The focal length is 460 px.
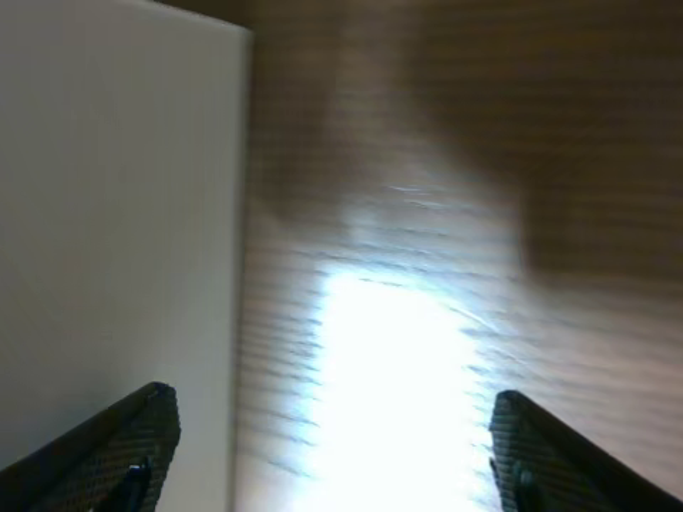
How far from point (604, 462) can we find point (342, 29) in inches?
3.99

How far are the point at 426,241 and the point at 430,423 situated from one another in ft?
0.183

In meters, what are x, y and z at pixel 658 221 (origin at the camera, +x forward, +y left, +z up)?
(0.104, -0.071, 0.008)

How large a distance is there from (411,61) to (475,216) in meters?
0.040

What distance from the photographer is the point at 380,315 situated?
130 millimetres

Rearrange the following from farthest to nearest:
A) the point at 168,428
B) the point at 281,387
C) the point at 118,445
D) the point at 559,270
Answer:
the point at 281,387, the point at 559,270, the point at 168,428, the point at 118,445

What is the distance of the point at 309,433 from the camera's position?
150 millimetres

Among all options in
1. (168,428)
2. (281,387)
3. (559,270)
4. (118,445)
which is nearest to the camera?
(118,445)

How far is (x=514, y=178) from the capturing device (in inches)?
4.32

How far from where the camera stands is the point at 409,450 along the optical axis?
141mm

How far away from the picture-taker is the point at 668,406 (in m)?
0.116

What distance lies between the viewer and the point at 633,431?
120 mm

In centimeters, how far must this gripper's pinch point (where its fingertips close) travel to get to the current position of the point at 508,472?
3.5

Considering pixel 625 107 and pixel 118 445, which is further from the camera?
pixel 625 107

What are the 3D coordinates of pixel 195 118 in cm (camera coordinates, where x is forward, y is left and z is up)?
(10.7, 3.4, 3.2)

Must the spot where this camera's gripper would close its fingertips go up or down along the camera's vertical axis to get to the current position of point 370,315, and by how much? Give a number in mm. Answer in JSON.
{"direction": "up", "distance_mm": 18}

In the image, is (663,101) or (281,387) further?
(281,387)

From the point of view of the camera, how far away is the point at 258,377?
14.9 centimetres

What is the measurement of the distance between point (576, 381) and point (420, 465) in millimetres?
53

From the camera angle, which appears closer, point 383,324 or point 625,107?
point 625,107

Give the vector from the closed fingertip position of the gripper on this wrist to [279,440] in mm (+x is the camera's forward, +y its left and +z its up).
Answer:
(60, 19, -27)

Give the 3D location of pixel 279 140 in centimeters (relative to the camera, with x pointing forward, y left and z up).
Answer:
(12.3, 1.7, 3.1)

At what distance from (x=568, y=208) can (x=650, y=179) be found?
1.7cm

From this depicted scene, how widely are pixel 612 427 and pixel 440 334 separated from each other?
0.050 metres

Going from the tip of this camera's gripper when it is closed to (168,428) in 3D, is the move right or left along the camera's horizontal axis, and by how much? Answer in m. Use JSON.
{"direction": "left", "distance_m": 0.032}

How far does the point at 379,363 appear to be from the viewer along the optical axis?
0.135 m

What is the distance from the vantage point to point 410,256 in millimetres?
122
